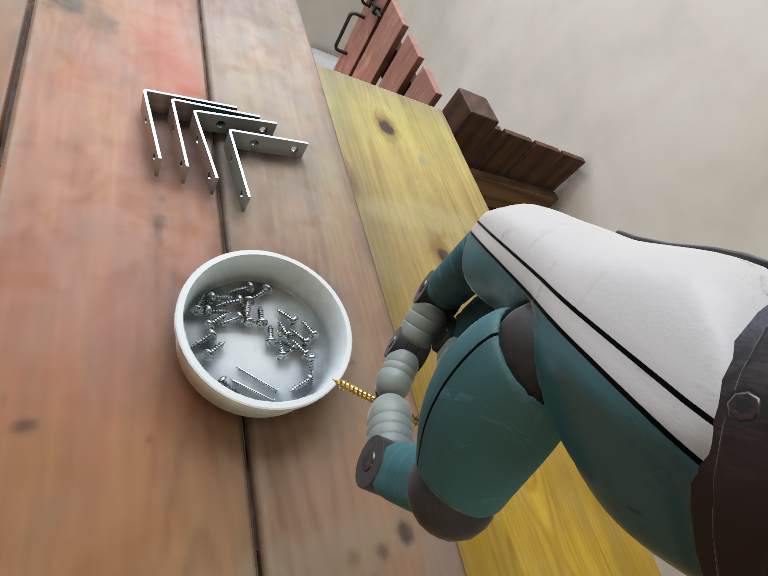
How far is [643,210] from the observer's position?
1.12 metres

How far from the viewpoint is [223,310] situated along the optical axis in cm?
24.8

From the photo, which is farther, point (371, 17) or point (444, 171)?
point (371, 17)

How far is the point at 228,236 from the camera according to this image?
28.6 cm

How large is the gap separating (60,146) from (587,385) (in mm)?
308

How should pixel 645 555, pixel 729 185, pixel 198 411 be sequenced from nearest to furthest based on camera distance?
pixel 198 411
pixel 645 555
pixel 729 185

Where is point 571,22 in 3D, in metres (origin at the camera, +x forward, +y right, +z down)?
(1.326, 0.561, -0.795)

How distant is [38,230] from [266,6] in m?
0.37

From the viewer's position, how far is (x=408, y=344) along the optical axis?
0.17 m

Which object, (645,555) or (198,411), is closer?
(198,411)

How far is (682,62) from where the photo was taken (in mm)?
1066

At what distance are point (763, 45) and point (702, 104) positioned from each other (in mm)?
141

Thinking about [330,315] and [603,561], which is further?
[603,561]

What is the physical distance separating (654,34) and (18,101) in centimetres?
135.7

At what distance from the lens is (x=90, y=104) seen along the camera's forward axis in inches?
11.27

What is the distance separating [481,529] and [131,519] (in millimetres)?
155

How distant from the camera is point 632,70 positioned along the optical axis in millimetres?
1165

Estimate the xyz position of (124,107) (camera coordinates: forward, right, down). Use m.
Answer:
(0.299, -0.175, -0.122)

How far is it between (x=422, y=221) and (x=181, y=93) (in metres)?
0.32

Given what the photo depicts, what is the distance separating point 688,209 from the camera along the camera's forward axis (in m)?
1.04

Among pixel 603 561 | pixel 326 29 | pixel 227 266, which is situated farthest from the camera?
pixel 326 29

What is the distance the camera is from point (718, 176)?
99.1 centimetres

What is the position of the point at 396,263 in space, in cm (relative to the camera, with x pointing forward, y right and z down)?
(50.9, 1.4, -2.8)
